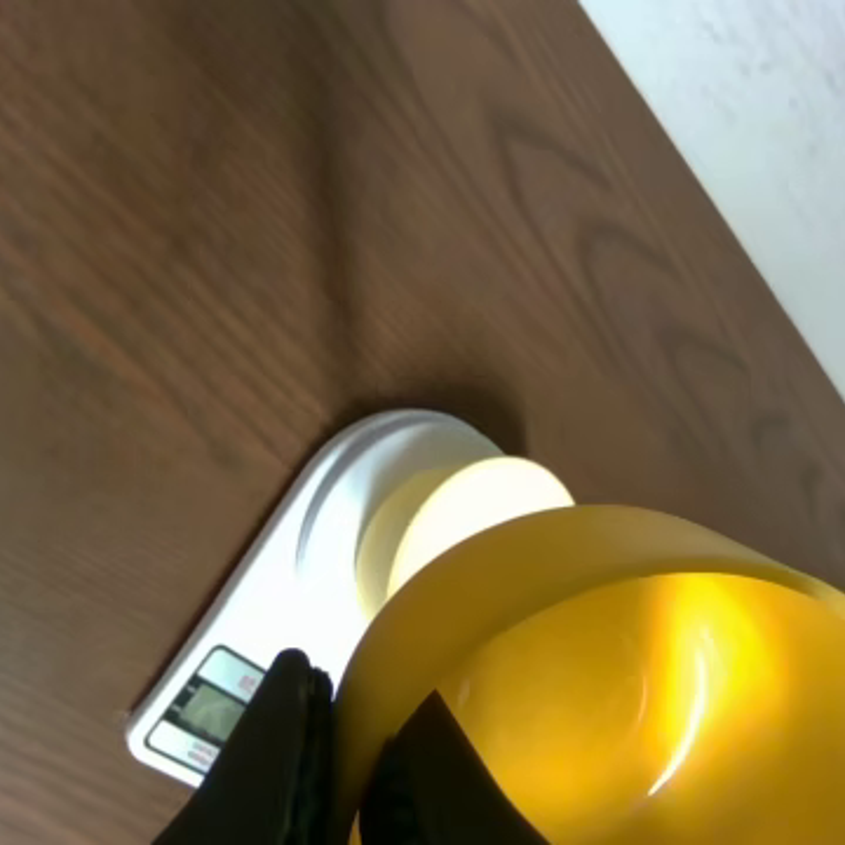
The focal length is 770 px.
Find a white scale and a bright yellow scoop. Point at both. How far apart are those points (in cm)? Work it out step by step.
White scale: at (287, 606), depth: about 35.7 cm
Bright yellow scoop: at (691, 702), depth: about 10.2 cm
Offset in the image plane: about 8.8 cm
Depth offset = 35.7 - 10.2 = 25.5 cm
Straight-line distance = sqrt(offset in the image plane^2 + depth offset^2) = sqrt(8.8^2 + 25.5^2) = 27.0 cm
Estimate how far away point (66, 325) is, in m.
0.32
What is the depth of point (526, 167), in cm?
43.9
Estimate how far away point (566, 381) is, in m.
0.47
